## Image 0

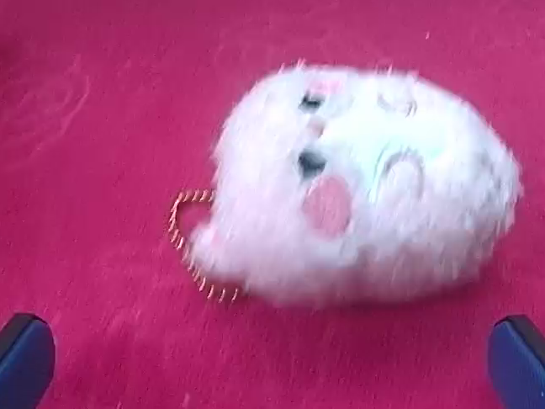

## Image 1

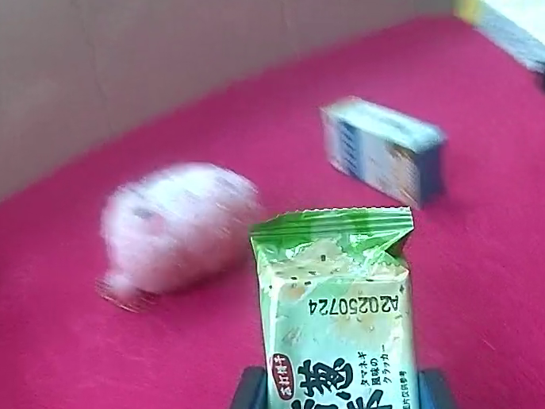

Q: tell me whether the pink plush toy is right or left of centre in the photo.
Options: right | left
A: left
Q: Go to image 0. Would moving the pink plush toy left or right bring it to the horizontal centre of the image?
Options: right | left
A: left
